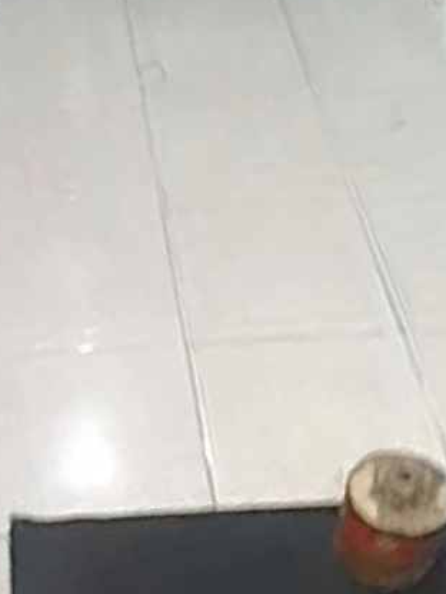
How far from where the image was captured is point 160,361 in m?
1.992

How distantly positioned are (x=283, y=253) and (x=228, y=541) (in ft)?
2.523

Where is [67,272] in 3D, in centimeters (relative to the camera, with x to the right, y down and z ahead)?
(-31.2, -5.0, 213.5)

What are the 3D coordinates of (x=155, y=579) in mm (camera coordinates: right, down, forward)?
(-104, 439, 1614)

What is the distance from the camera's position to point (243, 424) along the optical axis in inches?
73.90

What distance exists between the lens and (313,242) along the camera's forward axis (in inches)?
88.15

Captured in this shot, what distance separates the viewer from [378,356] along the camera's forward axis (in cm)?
197.0

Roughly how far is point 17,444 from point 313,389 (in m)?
0.539

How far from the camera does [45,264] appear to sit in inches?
84.01

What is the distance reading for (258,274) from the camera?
2170 millimetres

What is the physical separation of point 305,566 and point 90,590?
341 mm

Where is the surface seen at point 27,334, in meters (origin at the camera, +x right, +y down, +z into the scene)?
(-0.371, 0.071, 2.004)

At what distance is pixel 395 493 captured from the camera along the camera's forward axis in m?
1.523

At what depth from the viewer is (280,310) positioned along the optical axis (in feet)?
6.831

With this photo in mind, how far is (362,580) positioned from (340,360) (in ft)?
1.664

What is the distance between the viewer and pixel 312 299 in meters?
2.090

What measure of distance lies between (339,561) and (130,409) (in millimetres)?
524
